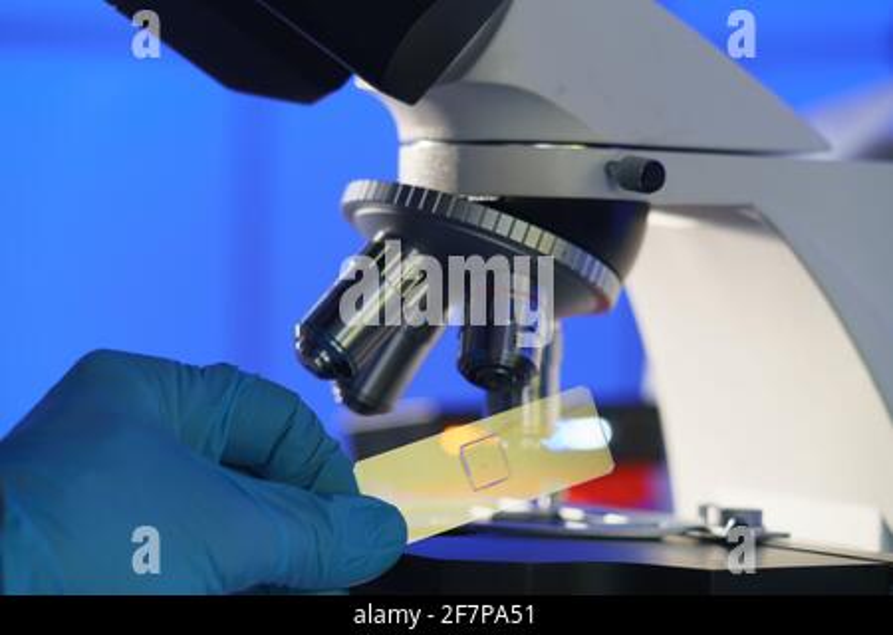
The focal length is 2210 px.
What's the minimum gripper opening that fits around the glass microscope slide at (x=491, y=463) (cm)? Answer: Approximately 2.0 centimetres.
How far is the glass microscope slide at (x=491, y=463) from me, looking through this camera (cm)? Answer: Approximately 48.3 centimetres.
